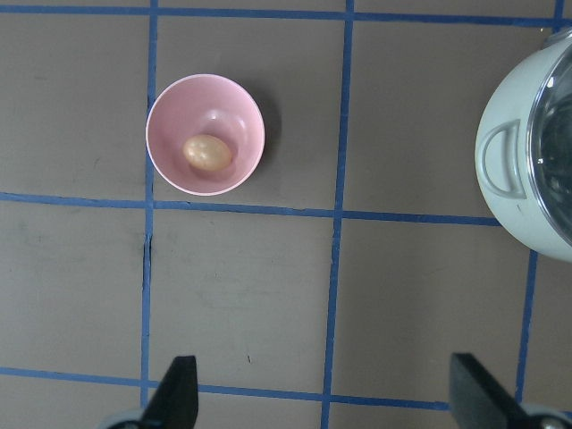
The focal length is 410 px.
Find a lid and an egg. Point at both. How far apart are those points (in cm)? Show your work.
Lid: at (541, 124), depth ≈ 36.9 cm
Egg: at (206, 151), depth ≈ 48.2 cm
Difference across the image ≈ 32.3 cm
Depth difference = 48.2 − 36.9 = 11.3 cm
Total distance = √(difference across the image² + depth difference²) = √(32.3² + 11.3²) = 34.2 cm
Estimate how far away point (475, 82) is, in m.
0.495
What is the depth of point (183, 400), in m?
0.128
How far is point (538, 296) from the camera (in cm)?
50.8
